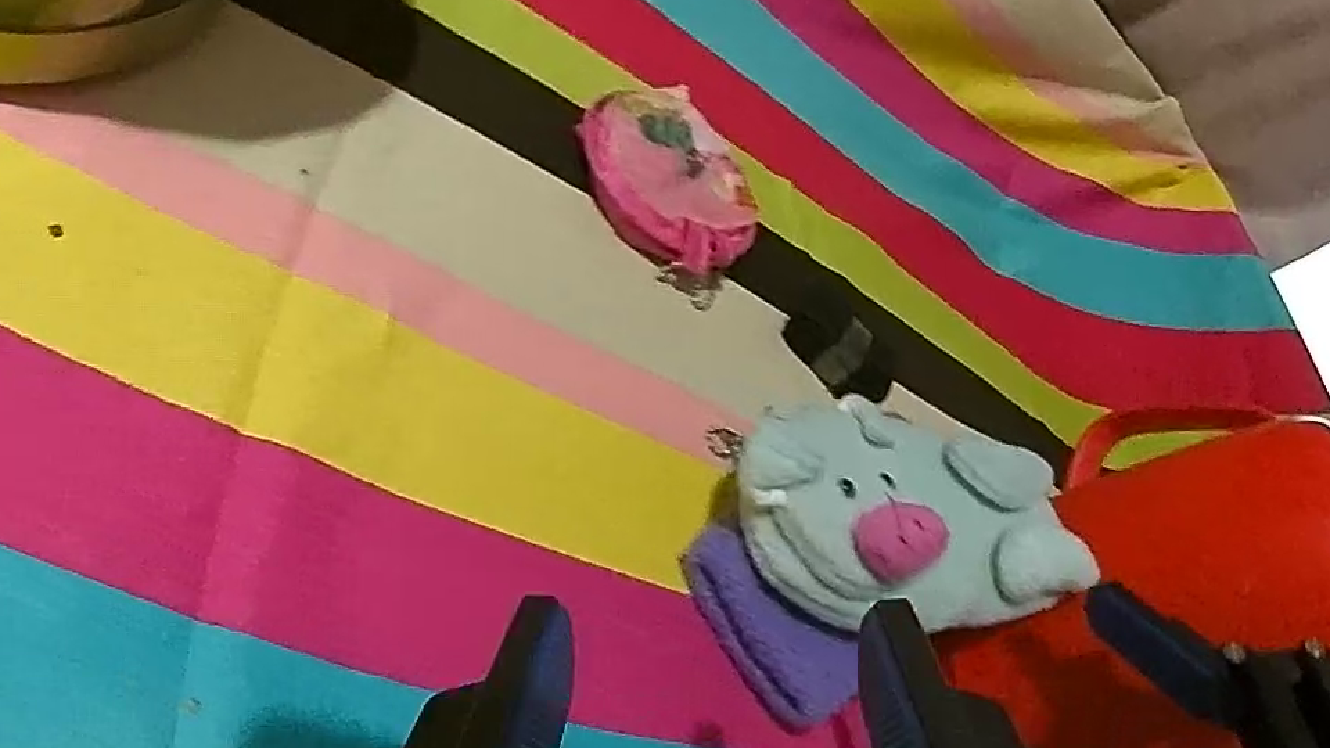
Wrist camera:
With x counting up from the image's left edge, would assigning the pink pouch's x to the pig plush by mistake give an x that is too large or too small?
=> too small
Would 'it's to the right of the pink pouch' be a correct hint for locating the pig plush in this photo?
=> yes
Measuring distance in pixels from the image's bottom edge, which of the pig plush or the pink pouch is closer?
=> the pig plush
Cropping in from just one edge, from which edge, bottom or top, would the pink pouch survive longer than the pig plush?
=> bottom
